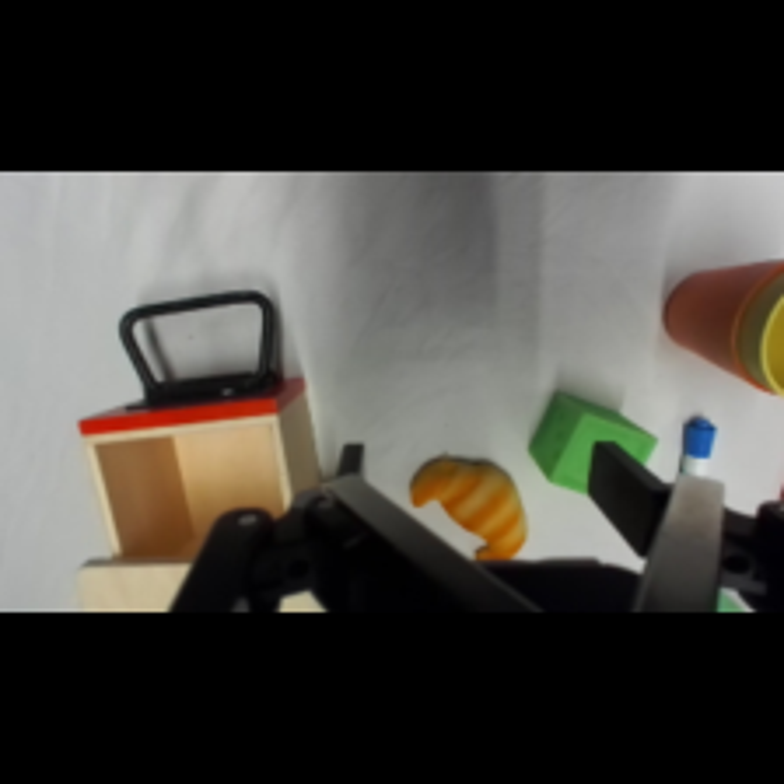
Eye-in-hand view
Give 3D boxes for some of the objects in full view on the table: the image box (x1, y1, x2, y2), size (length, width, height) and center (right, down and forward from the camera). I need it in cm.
toy croissant: [410, 458, 528, 560]; [10.7, 7.0, 2.8]; [7.0, 9.3, 34.5] cm
blue capped marker: [682, 416, 718, 476]; [4.5, 1.8, 1.5]; [24.5, 4.4, 34.0] cm

